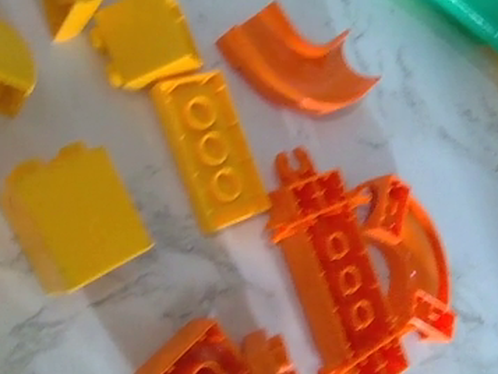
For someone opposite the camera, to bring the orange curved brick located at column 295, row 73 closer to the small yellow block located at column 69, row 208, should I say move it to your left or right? right
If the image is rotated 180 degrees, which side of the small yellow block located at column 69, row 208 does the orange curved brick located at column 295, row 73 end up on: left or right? left
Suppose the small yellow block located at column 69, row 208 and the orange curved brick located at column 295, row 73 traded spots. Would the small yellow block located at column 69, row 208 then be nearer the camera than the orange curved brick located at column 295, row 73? no
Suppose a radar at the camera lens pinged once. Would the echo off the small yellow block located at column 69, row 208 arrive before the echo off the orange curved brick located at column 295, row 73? yes
